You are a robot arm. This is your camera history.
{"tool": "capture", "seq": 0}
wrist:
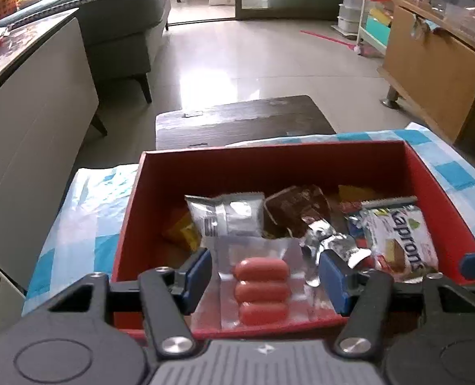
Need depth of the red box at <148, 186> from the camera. approximately 280mm
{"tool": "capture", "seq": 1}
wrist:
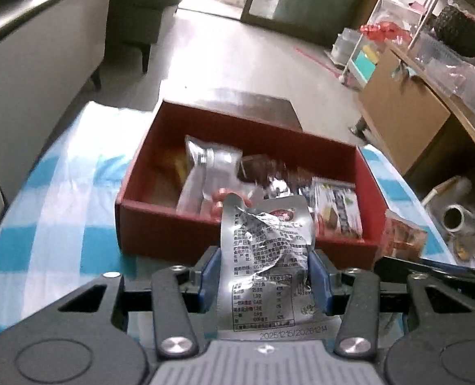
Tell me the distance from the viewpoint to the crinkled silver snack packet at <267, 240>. approximately 150mm
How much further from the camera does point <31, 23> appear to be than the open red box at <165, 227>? approximately 102mm
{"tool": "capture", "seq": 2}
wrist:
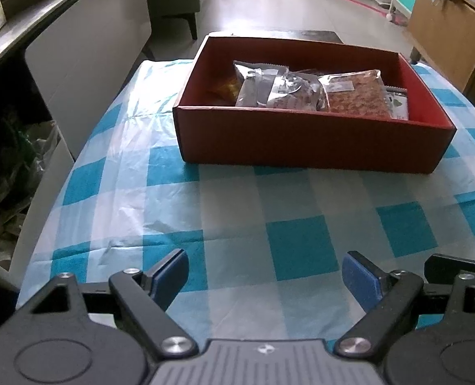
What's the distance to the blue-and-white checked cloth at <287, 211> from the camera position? approximately 275mm
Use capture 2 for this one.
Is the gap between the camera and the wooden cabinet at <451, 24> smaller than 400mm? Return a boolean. false
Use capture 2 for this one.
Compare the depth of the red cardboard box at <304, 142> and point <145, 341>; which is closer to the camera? point <145, 341>
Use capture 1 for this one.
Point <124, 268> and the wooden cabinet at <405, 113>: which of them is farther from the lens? the wooden cabinet at <405, 113>
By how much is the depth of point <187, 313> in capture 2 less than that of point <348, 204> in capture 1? 118mm
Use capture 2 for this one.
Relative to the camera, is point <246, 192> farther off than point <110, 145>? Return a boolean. false
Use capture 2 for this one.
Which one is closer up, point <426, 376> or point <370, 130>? point <426, 376>
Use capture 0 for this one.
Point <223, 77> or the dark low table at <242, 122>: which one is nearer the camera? the dark low table at <242, 122>
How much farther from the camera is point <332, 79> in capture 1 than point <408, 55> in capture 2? 434mm
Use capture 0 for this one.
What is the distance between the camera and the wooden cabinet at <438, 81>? approximately 596mm
